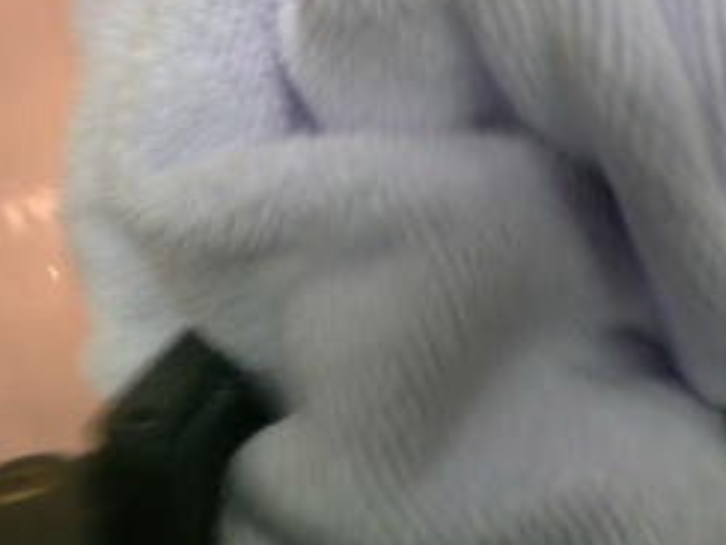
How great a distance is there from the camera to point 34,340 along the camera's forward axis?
12.3cm

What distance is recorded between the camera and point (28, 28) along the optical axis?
0.396 feet

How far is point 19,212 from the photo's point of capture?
4.81 inches

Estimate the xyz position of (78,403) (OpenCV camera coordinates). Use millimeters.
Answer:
(-51, 24, 123)

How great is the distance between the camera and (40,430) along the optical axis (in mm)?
124

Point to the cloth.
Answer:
(477, 278)

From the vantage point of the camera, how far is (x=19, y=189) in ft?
0.400

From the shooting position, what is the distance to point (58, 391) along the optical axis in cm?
12.3

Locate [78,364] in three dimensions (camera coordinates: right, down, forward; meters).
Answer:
(-0.051, 0.017, 0.122)

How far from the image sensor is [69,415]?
123 millimetres

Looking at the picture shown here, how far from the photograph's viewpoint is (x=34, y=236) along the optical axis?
122 mm
